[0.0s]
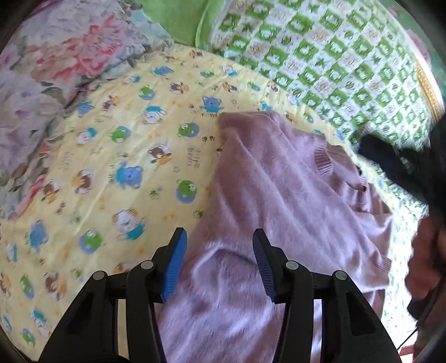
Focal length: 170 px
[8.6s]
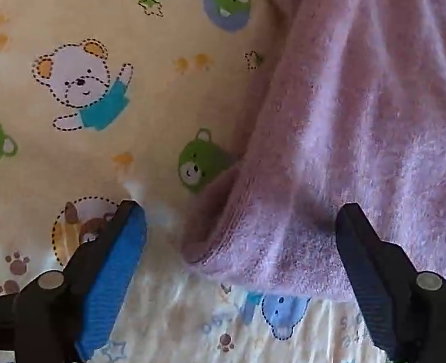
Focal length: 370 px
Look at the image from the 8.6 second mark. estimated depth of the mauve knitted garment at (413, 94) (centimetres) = 15
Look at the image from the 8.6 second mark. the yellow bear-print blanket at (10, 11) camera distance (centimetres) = 11
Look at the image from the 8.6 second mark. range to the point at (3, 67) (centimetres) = 11
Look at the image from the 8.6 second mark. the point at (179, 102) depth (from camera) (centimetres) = 14
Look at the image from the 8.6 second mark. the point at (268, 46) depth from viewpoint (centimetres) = 16
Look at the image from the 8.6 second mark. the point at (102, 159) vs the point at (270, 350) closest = point at (102, 159)
